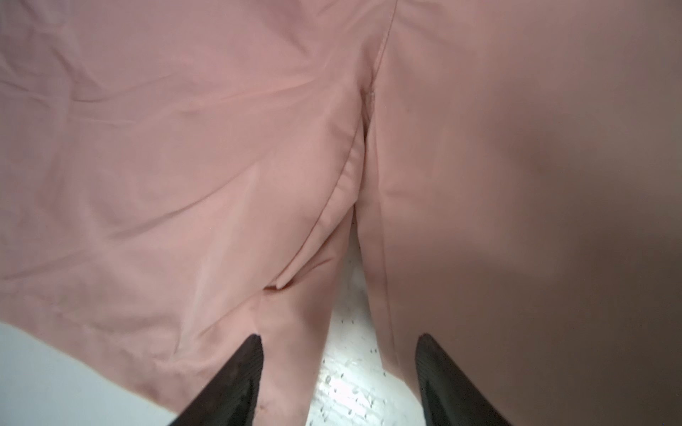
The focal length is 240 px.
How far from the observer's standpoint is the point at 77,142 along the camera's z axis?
6.81 inches

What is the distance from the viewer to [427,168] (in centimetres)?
14.2

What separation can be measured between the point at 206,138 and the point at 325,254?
0.347 feet

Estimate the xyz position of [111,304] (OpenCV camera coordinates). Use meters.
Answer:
(-0.147, 0.057, 0.153)

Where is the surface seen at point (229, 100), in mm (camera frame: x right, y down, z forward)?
(-73, -68, 159)

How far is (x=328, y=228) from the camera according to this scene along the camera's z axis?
0.457 ft

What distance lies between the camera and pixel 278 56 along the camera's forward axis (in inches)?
6.15

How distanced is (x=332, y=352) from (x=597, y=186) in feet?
0.57

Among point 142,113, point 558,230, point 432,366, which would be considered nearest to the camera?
point 432,366

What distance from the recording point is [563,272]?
13.3cm

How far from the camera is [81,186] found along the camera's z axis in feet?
0.55

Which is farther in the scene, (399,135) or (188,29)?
(188,29)

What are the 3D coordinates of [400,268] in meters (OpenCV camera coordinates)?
(0.036, 0.034, 0.144)

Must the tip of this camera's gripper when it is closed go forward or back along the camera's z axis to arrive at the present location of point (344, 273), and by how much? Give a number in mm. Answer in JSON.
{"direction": "forward", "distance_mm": 52}

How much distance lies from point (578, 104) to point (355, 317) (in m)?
0.17

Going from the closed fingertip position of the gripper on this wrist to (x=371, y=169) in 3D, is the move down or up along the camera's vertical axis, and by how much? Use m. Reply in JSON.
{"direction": "up", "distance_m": 0.072}

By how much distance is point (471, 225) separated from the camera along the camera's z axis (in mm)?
137

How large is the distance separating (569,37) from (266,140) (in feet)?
0.62

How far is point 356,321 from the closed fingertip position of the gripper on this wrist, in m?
0.05

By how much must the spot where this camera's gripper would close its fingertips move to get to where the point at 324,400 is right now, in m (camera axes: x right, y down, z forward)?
(-0.008, 0.056, 0.048)

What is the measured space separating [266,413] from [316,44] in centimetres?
20.7

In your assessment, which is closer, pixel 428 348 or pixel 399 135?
pixel 428 348

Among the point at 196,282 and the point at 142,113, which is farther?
the point at 142,113

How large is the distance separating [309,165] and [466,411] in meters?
0.12

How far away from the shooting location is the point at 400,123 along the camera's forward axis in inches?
5.68

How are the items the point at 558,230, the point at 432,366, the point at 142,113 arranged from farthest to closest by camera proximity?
1. the point at 142,113
2. the point at 558,230
3. the point at 432,366

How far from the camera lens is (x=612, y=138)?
0.13 meters
